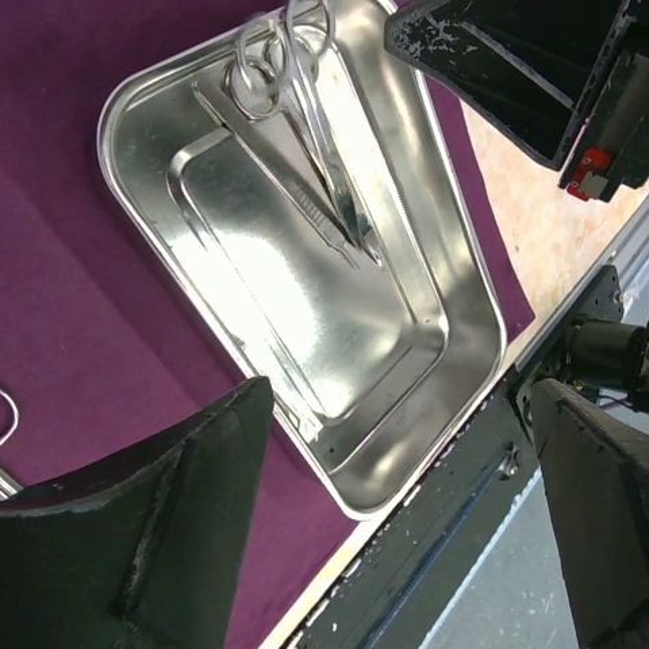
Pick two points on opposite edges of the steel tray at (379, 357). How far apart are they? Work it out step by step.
Actual size ~ 24.0 cm
Edge pixels: (223, 35), (423, 470)
Size in the image = sqrt((423 - 223)**2 + (470 - 35)**2) = 479 px
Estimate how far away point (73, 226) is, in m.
0.207
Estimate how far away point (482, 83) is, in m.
0.171
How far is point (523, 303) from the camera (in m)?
0.423
